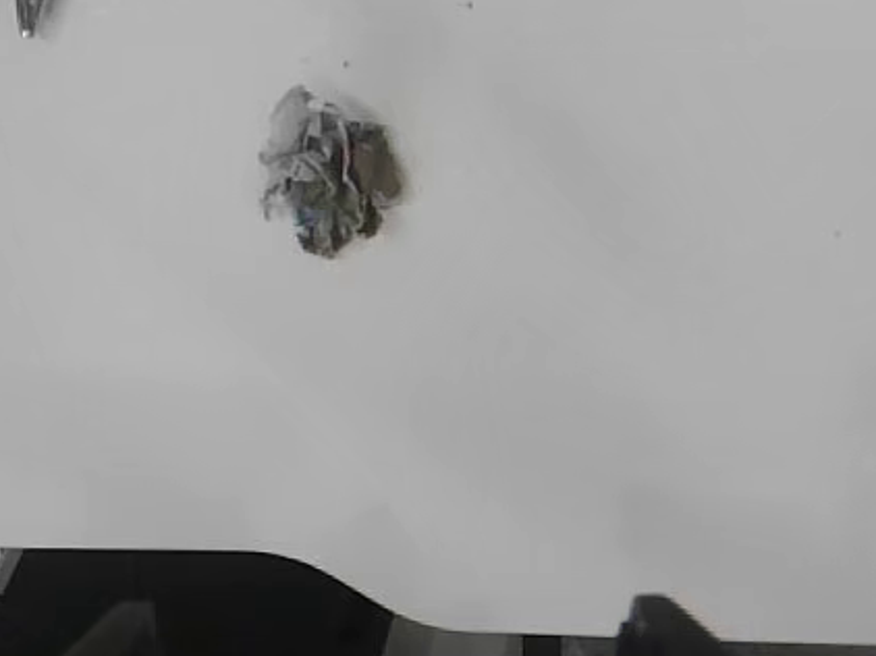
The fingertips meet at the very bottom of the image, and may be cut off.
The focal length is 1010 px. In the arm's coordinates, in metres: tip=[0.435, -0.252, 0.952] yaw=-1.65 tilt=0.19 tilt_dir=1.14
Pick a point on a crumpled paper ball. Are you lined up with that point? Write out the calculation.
Crumpled paper ball: at (329, 175)
Where the gripper would land: (481, 298)
Gap right in the image ~ -0.037 m
Gap up in the image ~ 0.034 m
Image right, in the arm's axes = (cos(yaw), sin(yaw)) = (cos(-1.65), sin(-1.65)) = (-0.079, -0.997)
Image up, in the arm's axes = (-sin(yaw), cos(yaw)) = (0.997, -0.079)
Move = gap right * image right + gap up * image up = -0.037 * (-0.079, -0.997) + 0.034 * (0.997, -0.079) = (0.037, 0.034) m
Target = tip + move = (0.435, -0.252) + (0.037, 0.034) = (0.472, -0.218) m
Distance to move = sqrt(0.037**2 + 0.034**2) = 0.050 m
Lined up (within 0.02 m)? 0.050 >= 0.02, so no
